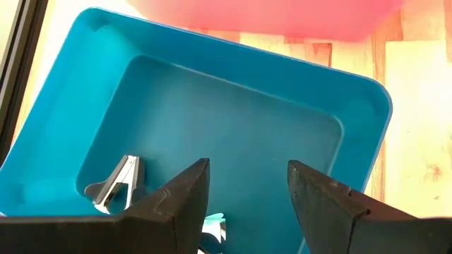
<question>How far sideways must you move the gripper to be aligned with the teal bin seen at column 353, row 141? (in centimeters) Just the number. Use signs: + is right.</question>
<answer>8.3</answer>
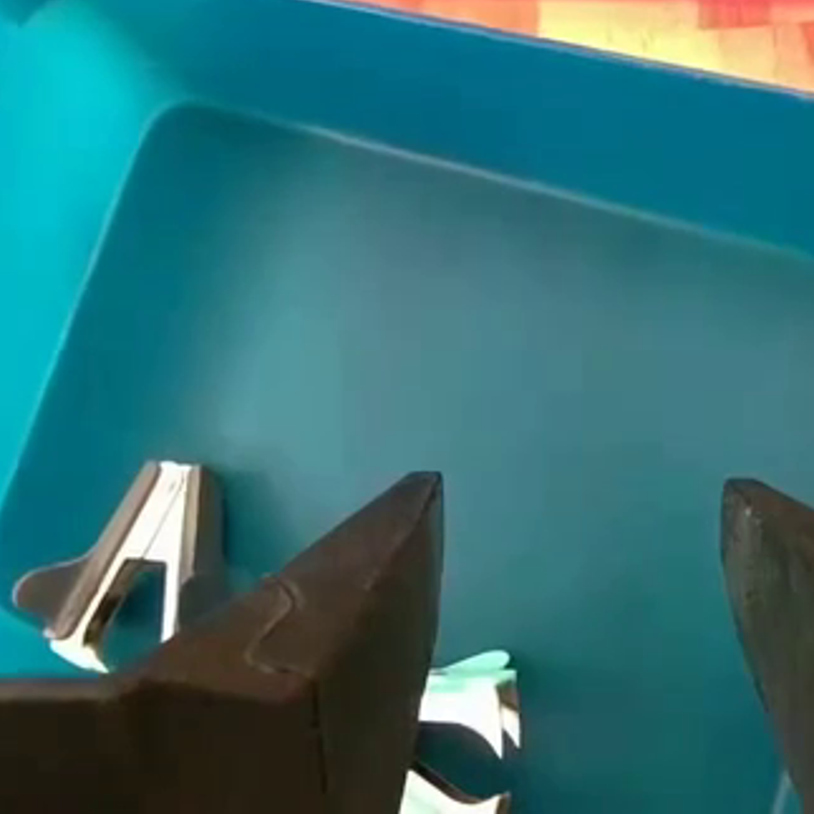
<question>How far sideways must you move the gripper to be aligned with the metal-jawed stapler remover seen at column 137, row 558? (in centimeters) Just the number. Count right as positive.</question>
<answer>-10.5</answer>
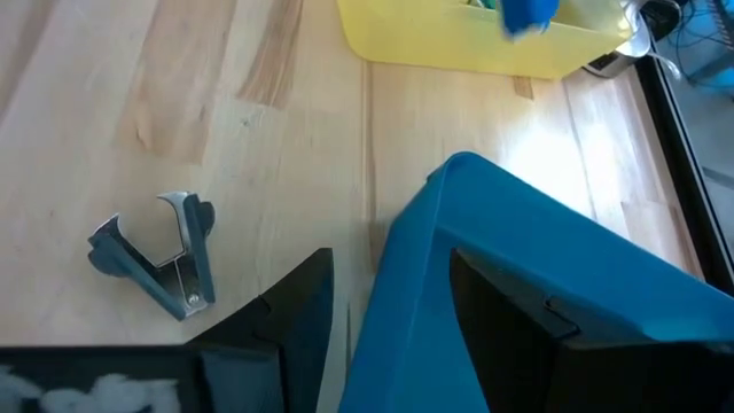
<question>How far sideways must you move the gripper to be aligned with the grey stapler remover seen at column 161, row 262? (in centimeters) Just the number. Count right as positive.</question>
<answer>-10.8</answer>
